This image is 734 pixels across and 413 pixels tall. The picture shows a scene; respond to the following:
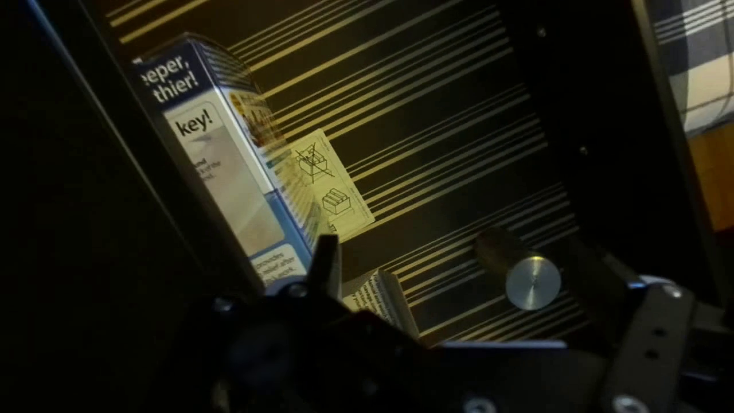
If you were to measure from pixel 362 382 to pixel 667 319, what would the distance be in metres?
0.072

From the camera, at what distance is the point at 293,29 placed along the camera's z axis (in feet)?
1.176

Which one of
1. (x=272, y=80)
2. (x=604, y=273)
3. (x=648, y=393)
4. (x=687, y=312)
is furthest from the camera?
(x=272, y=80)

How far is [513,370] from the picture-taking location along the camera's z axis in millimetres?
89

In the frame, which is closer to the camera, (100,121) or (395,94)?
(100,121)

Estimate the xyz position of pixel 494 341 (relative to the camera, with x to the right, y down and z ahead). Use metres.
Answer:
(0.127, 0.137, 0.433)

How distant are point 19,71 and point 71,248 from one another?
0.078 meters

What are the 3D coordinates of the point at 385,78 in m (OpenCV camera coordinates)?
(0.013, -0.114, 0.371)

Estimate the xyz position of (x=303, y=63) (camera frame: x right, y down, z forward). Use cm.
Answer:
(-5.8, -12.5, 36.5)

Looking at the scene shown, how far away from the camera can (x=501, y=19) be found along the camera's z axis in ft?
1.193

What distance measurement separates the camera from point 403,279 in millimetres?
414

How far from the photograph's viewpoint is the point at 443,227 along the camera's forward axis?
405 mm

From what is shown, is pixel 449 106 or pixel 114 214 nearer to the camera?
pixel 114 214

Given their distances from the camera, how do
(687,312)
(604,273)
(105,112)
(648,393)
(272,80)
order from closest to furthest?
(648,393)
(687,312)
(604,273)
(105,112)
(272,80)

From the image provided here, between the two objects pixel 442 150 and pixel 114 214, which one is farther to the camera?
pixel 442 150

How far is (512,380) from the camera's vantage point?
0.279 feet

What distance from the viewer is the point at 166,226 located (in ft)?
0.630

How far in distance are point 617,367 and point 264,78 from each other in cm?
34.8

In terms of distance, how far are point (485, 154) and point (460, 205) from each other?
0.053 metres

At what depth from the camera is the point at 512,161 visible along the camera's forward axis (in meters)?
0.393

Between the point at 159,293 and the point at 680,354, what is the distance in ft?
0.654

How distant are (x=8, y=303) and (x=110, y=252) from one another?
5.6cm

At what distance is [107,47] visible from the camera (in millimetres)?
177
